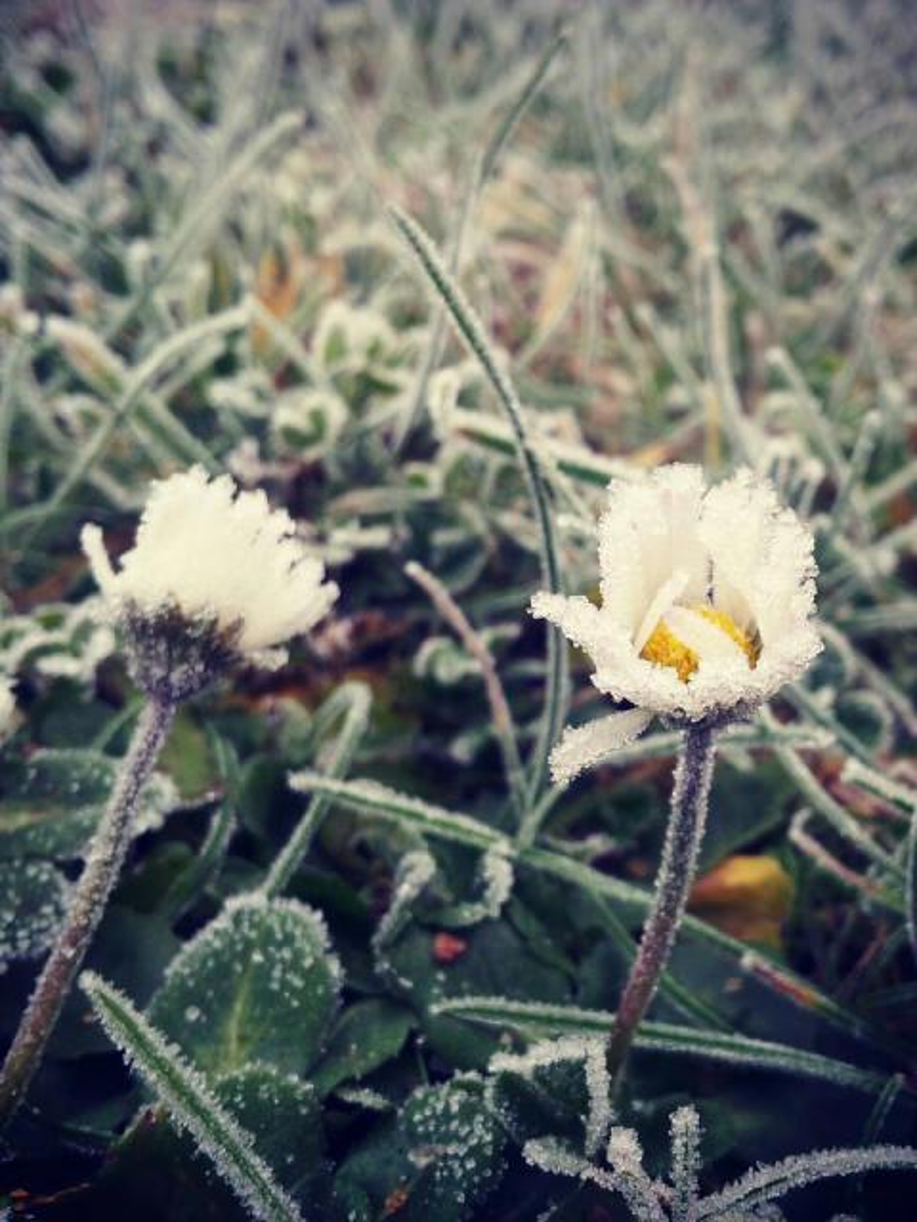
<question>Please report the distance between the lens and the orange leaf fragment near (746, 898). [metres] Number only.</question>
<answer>0.121</answer>
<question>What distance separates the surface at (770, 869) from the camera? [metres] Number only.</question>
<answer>0.122</answer>
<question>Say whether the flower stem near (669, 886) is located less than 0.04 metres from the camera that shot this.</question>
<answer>no</answer>
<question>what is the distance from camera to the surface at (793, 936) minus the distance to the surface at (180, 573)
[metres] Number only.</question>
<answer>0.027</answer>
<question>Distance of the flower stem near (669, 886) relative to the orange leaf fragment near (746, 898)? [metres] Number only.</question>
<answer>0.031</answer>
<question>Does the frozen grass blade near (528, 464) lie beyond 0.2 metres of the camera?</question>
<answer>no</answer>
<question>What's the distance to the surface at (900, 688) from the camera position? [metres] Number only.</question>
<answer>0.139</answer>
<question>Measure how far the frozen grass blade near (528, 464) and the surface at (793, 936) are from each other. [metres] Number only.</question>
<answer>0.041</answer>
